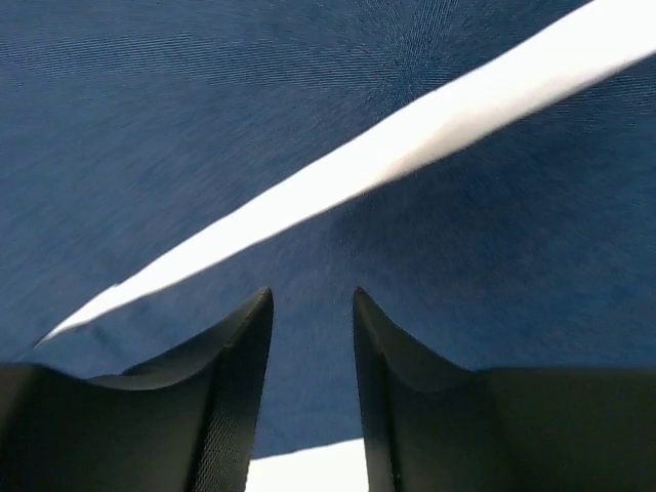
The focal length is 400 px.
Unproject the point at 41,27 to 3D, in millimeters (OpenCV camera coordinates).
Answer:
(-113, -88, 156)

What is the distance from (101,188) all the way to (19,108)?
46mm

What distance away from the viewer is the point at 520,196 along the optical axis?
0.17 m

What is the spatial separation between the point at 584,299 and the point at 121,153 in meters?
0.23

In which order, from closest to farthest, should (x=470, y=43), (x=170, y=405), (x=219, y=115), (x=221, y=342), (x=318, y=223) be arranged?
(x=170, y=405)
(x=221, y=342)
(x=470, y=43)
(x=219, y=115)
(x=318, y=223)

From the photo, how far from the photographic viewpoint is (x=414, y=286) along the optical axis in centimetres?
20.2

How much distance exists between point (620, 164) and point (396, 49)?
0.10 metres

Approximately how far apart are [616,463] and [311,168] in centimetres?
15.6

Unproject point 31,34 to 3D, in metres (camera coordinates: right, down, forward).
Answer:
(-0.118, -0.087, 0.158)

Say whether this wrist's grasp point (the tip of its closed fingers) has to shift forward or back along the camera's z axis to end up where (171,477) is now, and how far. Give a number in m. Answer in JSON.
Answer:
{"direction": "back", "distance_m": 0.086}

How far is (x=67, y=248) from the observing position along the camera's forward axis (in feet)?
0.74

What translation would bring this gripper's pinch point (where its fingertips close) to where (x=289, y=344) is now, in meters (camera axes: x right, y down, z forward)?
(-0.017, 0.040, 0.097)

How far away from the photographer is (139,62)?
0.16 m

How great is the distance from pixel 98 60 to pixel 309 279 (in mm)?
133

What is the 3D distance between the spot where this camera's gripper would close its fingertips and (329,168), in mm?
57

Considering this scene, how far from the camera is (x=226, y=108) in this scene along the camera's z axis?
0.16 m

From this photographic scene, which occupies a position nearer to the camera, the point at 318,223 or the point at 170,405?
the point at 170,405

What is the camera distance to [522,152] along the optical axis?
155mm

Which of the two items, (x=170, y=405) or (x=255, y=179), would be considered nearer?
(x=170, y=405)

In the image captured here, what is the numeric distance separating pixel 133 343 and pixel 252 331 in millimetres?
197

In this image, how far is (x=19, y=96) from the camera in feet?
0.57

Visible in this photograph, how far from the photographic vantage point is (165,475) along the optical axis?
6.2 centimetres

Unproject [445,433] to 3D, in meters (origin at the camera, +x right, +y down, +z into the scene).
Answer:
(0.013, 0.021, 0.046)

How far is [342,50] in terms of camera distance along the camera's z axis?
0.470 ft

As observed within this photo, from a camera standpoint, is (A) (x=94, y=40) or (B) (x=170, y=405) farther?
(A) (x=94, y=40)

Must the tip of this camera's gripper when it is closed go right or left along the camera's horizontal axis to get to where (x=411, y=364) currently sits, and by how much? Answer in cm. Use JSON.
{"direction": "right", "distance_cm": 2.3}

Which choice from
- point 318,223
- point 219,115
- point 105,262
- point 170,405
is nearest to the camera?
point 170,405
